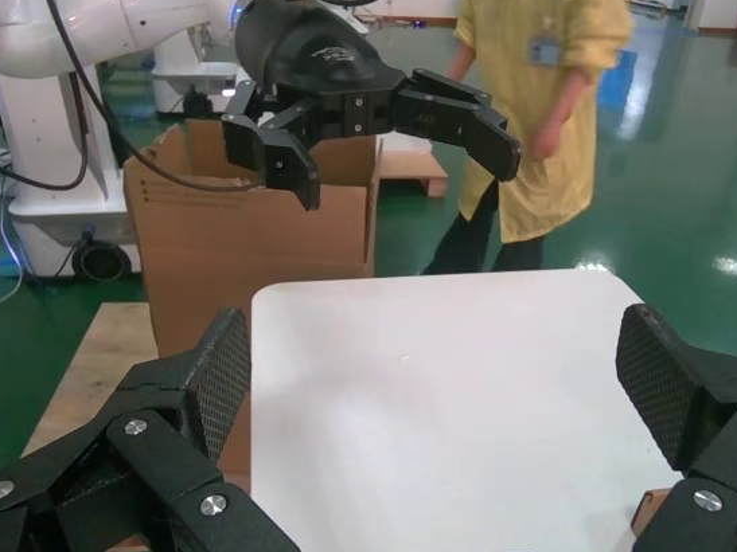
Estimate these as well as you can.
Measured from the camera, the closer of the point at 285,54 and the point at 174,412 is the point at 174,412.
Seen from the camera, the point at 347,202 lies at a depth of 0.93 metres.
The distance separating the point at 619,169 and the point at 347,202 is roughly 3.02 metres.
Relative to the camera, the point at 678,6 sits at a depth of 6.54 metres.
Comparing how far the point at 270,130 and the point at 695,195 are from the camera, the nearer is the point at 270,130.
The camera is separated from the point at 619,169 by 3.47 metres.
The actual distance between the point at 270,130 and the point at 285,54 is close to 0.07 metres.
